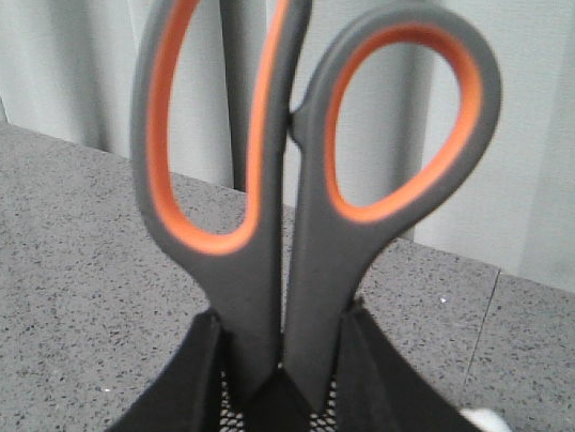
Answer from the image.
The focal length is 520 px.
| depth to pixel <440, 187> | 9.5 centimetres |
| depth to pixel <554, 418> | 25.7 centimetres |
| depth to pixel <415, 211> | 9.6 centimetres |
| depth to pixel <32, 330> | 29.5 centimetres |
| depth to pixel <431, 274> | 35.1 centimetres |
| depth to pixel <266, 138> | 9.5 centimetres |
